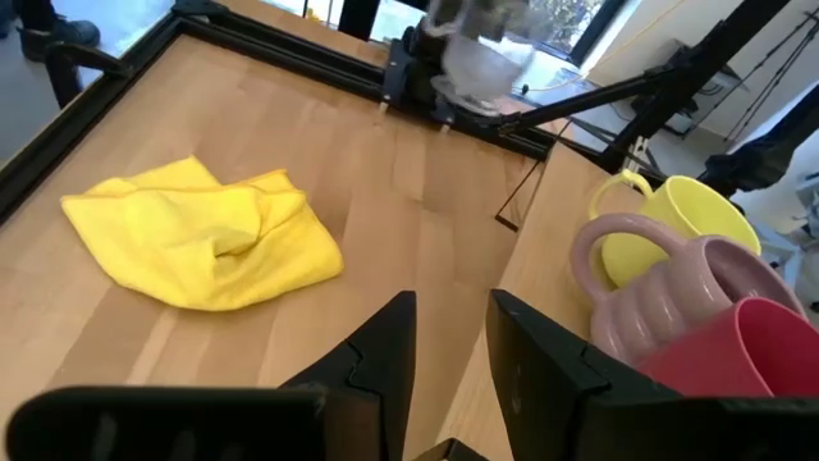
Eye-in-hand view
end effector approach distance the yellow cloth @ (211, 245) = 0.23 m.
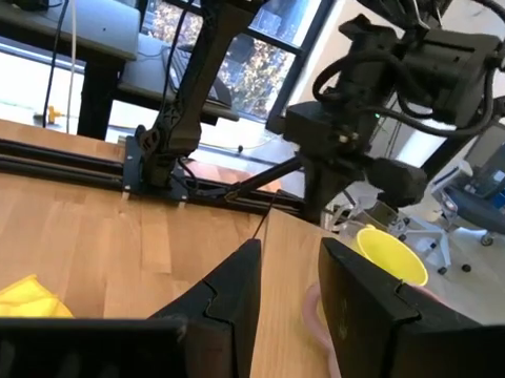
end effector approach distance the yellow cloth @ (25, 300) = 0.23 m.
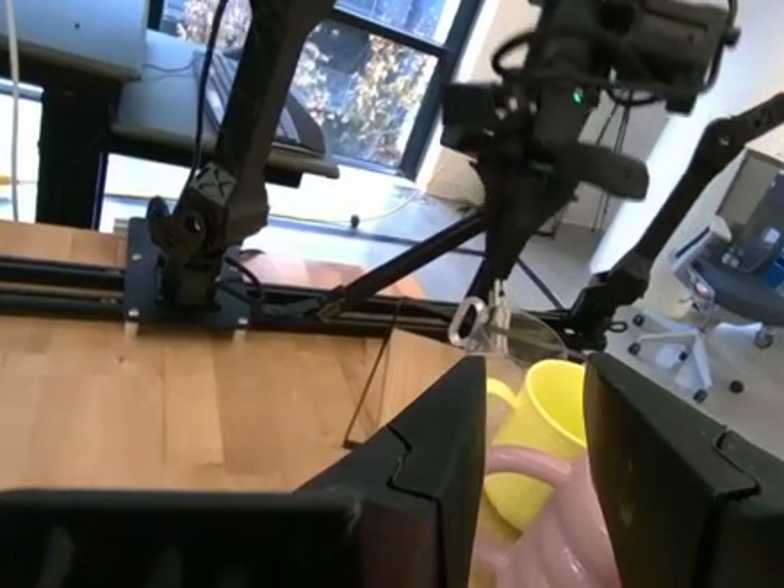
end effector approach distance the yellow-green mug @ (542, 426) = 0.19 m.
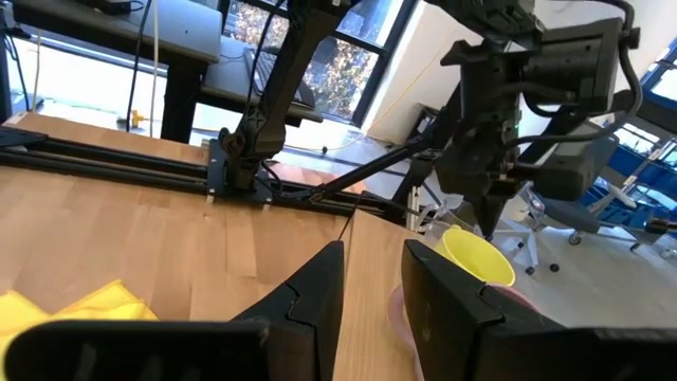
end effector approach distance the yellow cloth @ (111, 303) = 0.24 m.
